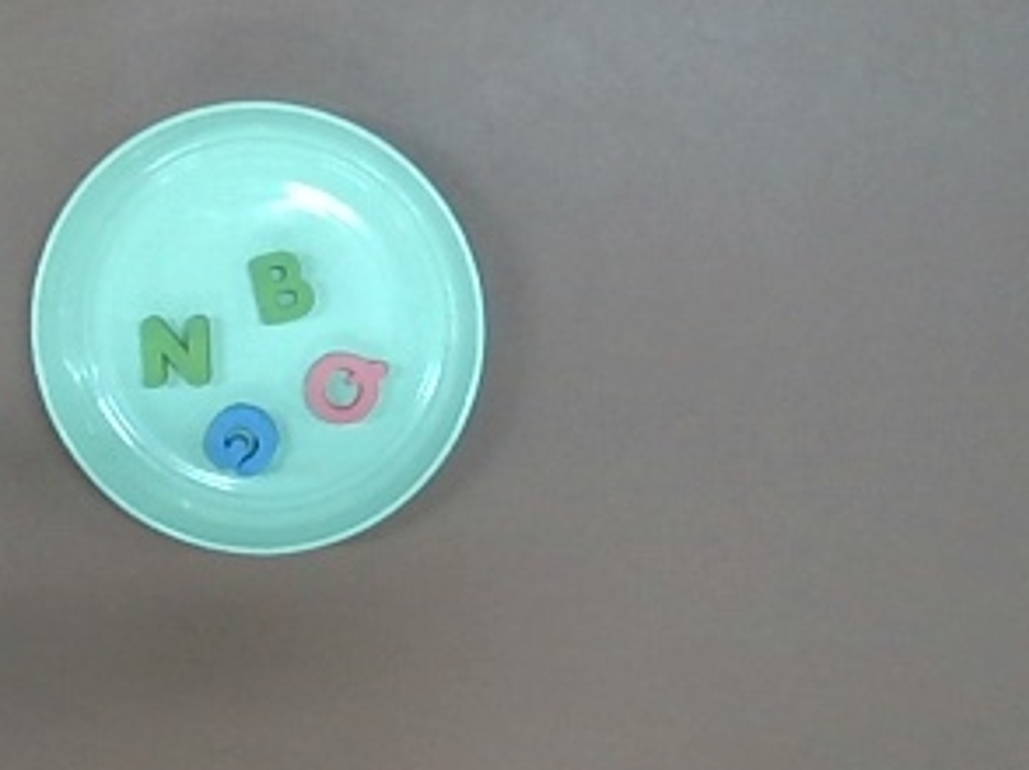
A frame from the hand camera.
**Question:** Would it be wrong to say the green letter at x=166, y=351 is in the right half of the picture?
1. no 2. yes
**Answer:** 2

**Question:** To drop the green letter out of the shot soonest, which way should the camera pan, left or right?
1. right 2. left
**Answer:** 1

